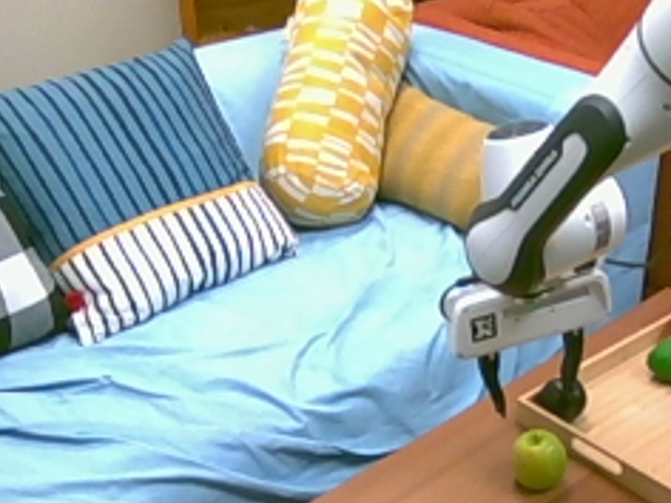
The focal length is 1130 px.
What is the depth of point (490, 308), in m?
1.283
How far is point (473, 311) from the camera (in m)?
1.276
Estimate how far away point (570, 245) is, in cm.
112.9
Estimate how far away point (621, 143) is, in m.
0.980
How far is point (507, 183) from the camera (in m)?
1.196
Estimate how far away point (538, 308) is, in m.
1.310
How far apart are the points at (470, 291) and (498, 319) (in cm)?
4.8
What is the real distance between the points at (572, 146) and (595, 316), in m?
0.365
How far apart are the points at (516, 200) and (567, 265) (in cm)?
10.5
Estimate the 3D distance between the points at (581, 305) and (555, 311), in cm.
3.3
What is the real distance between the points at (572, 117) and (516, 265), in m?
0.165
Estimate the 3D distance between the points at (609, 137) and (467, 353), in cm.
38.7
